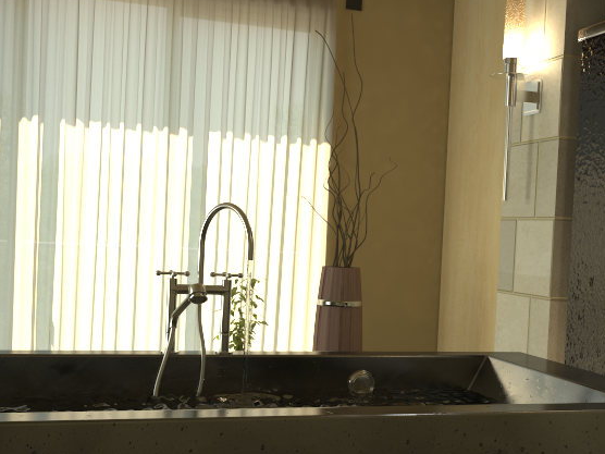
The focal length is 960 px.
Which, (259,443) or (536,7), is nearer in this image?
(259,443)

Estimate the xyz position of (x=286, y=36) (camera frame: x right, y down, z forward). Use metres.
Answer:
(-0.08, -1.01, 5.22)

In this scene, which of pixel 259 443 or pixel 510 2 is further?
pixel 510 2

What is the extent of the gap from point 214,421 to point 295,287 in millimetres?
3286

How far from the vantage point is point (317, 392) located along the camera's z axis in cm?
299

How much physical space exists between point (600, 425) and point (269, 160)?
3.26 metres

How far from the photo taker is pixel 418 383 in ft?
10.2

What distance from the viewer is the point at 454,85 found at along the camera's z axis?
5457 millimetres

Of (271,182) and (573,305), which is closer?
(573,305)

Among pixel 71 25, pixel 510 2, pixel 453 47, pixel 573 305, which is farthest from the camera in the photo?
pixel 453 47

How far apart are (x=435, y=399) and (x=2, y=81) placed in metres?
2.94

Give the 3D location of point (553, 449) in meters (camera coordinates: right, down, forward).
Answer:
(0.58, 0.51, 2.15)

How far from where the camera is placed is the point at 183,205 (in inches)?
201

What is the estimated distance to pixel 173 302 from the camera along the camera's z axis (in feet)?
9.64

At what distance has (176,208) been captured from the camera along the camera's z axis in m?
5.10

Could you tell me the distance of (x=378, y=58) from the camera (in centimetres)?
540

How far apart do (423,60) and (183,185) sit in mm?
1534

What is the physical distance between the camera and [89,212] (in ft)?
16.4

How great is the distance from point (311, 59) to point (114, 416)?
358 cm

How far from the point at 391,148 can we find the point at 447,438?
3.46 m

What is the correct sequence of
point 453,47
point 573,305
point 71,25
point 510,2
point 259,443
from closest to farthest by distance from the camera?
point 259,443 → point 573,305 → point 510,2 → point 71,25 → point 453,47

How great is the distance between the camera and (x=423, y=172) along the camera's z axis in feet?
18.0

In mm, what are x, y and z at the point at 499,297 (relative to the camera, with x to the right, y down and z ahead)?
(840, 300, 4044)
